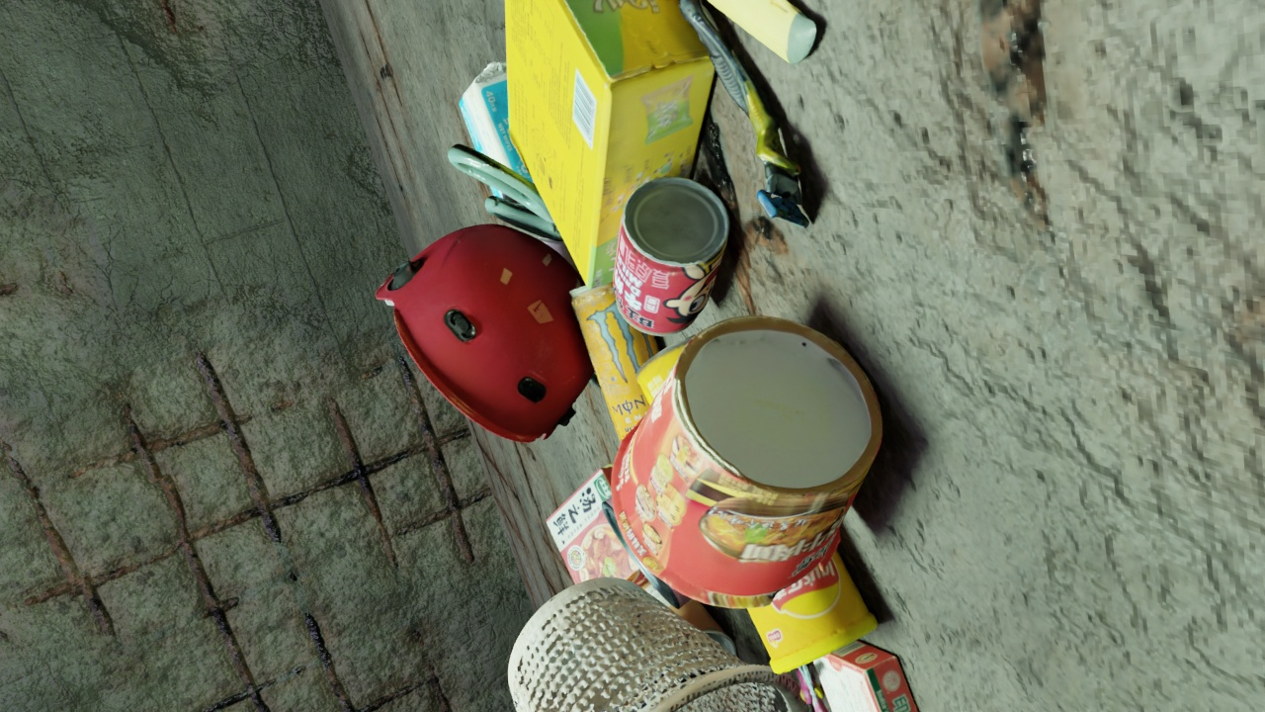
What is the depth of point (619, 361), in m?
0.74
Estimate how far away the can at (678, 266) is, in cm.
58.4
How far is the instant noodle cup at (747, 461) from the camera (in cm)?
49.1
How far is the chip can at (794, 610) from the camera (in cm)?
58.9
